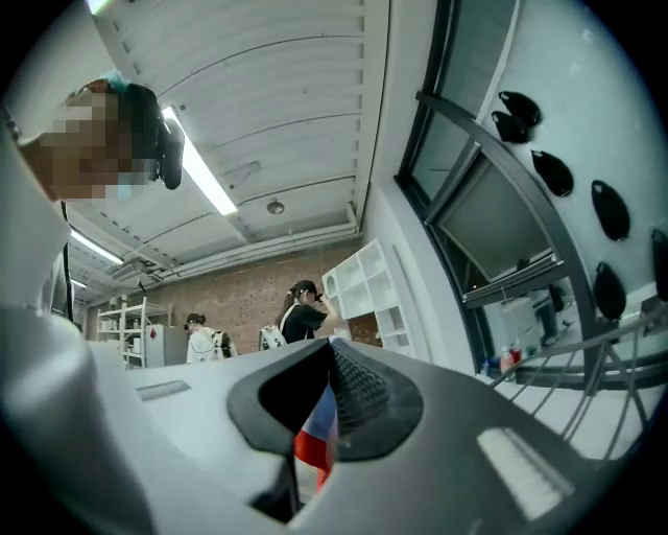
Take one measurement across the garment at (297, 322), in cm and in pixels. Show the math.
Actual size ≈ 20.4 cm
Endpoints: (287, 316), (313, 332)
Size in the image = √((313 − 287)² + (332 − 316)²) = 31 px
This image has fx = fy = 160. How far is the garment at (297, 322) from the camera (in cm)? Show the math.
Distance from the camera = focal length × actual size / size in the image = 160 × 20.4 / 31 = 105.3 cm
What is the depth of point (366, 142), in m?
1.37
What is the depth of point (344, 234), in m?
2.42
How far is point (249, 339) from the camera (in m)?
2.16
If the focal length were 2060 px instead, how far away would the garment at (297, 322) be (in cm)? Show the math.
Distance from the camera = focal length × actual size / size in the image = 2060 × 20.4 / 31 = 1355.6 cm
